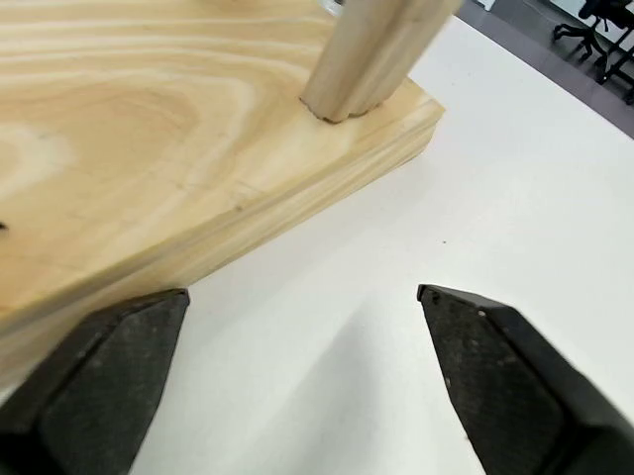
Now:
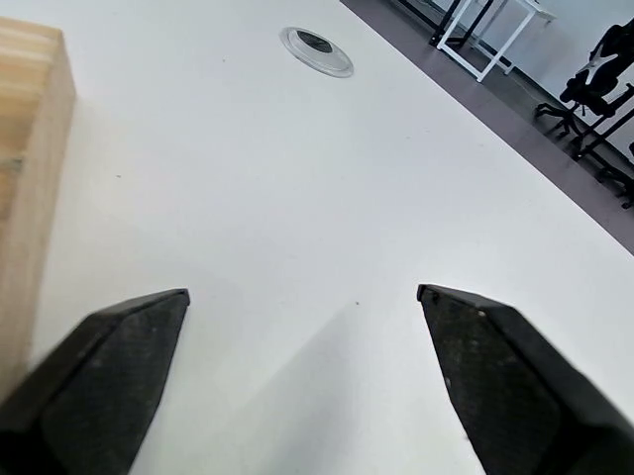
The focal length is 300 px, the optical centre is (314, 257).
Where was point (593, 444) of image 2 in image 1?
on the gripper
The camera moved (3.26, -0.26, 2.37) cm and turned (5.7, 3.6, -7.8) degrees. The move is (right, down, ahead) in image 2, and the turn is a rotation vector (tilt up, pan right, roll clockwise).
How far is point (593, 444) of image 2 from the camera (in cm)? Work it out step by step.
Same point in image 1: it moves with the camera, so can't triangulate
Depth ≈ 4.5 cm
